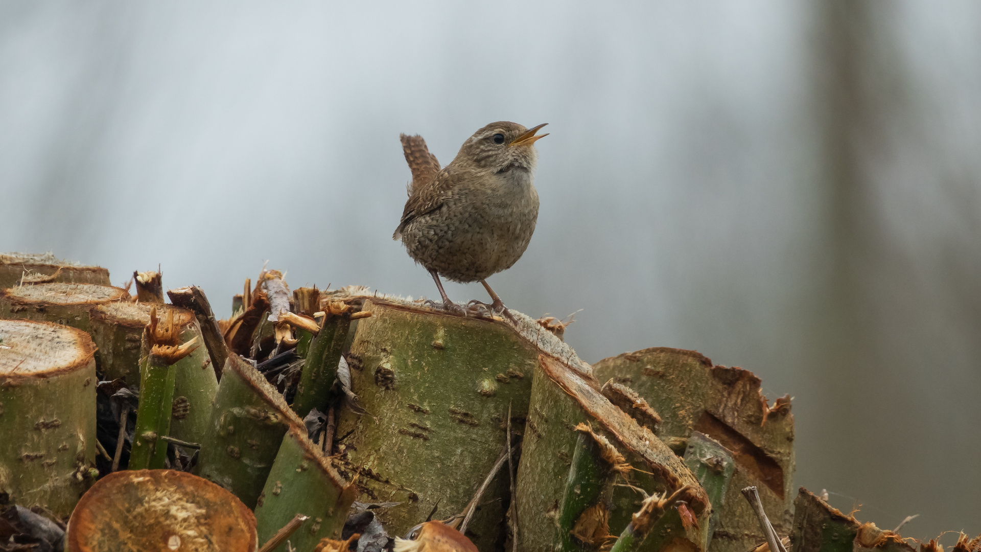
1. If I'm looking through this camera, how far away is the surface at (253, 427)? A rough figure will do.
20 centimetres
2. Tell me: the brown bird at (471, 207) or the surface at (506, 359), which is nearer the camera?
the surface at (506, 359)
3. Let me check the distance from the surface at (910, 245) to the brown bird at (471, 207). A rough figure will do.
27 centimetres
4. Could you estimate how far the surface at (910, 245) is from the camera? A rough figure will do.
44 centimetres
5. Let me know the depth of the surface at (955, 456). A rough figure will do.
43 centimetres
